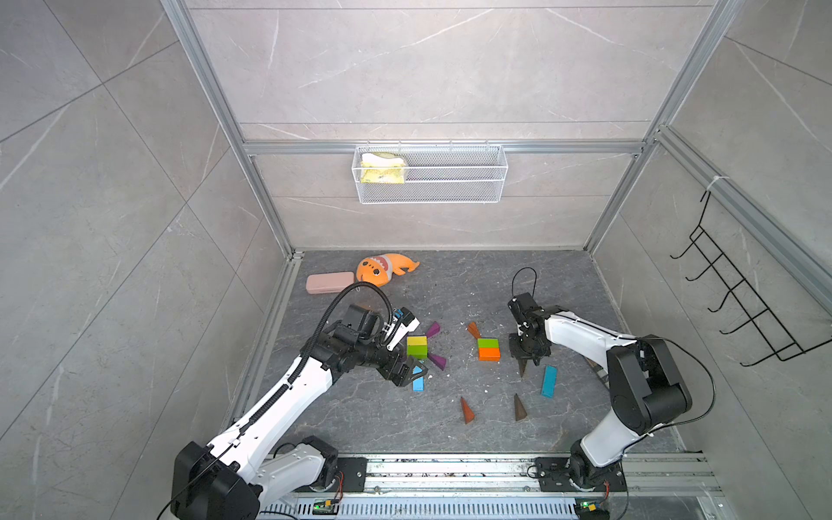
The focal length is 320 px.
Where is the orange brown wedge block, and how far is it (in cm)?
(472, 328), 99.1 cm
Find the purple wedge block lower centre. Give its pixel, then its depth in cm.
(440, 362), 92.3 cm
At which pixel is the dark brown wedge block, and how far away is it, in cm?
(520, 412), 82.0 cm
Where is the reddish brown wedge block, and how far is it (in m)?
(469, 414), 0.825 m
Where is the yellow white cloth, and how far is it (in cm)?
(376, 167), 88.4 cm
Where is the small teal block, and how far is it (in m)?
(550, 371), 0.910 m
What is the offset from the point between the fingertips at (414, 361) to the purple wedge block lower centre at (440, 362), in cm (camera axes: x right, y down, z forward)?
7.0, 4.8, 16.8
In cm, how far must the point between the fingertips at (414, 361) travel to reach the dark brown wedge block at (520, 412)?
31.8
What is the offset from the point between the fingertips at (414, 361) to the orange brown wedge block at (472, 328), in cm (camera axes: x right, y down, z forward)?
17.3, -4.1, 23.6
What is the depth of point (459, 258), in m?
1.204
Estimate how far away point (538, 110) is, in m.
0.868
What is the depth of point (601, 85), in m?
0.824
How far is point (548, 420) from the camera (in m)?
0.833
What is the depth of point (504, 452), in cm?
78.7
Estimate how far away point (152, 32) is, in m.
0.650
